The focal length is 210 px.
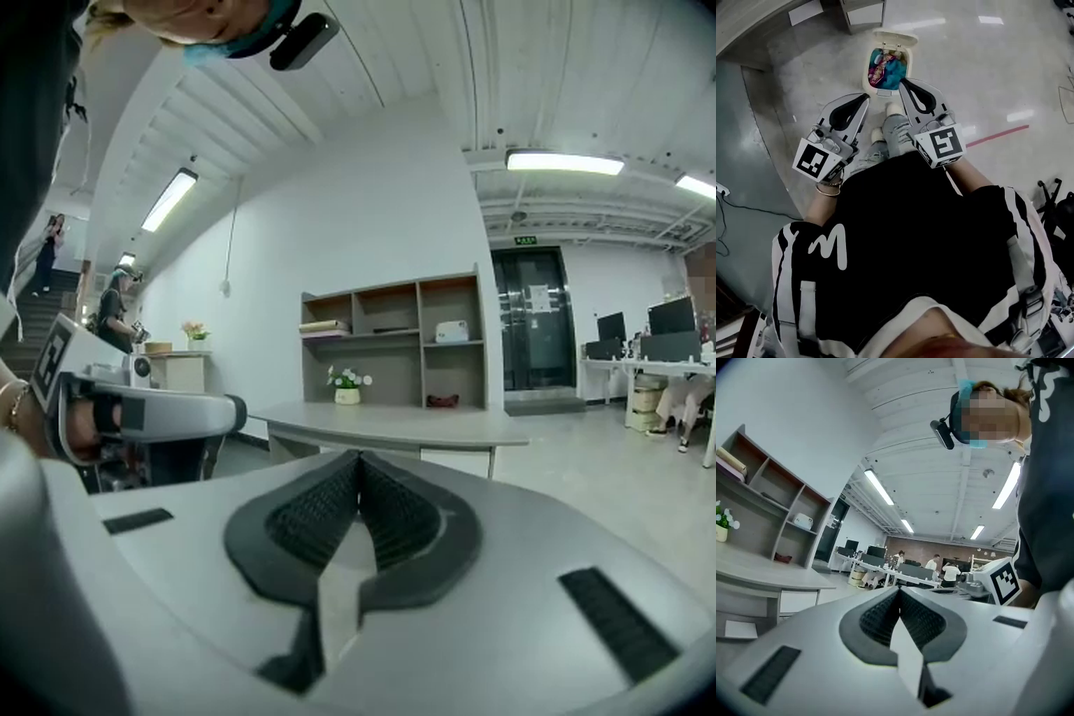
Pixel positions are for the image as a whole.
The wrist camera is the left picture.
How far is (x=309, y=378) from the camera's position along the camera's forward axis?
1.171m

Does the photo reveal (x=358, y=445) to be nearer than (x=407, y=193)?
Yes

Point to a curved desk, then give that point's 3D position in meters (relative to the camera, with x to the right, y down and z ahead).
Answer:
[392, 421], at (0.122, 0.230, 0.736)

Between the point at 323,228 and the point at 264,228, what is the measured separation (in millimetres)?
609

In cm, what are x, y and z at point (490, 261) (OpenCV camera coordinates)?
(62.1, -45.6, 83.4)

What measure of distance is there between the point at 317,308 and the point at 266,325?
47.4 centimetres

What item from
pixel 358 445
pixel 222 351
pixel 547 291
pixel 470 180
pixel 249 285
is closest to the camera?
pixel 358 445

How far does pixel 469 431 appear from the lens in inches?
22.32

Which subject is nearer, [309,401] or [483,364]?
[483,364]

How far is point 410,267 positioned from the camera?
0.992 metres

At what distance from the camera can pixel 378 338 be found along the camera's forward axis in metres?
1.075

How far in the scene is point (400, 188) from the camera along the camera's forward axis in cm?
98.9

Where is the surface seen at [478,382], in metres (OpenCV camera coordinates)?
(0.543, 0.114, 0.865)

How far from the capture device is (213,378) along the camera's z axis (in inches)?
67.92

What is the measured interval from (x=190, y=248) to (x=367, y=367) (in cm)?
270.6

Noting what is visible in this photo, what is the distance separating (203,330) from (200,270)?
0.738m

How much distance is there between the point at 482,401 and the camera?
2.812 feet

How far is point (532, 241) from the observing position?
218.7cm
